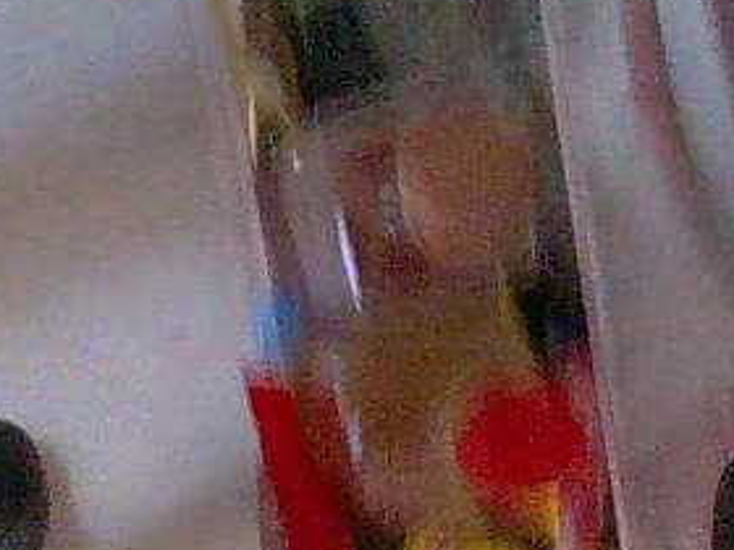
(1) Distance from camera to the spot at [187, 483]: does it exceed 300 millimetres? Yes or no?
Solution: yes
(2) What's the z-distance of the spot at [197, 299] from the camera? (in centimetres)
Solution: Depth: 61.0 centimetres.
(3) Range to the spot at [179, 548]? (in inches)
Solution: Maybe 23.7 inches.
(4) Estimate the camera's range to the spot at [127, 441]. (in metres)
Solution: The camera is 0.599 metres from the spot at [127, 441].
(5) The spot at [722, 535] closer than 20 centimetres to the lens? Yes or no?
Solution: yes
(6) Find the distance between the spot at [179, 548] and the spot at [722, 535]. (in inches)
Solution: Somewhere around 21.1 inches.
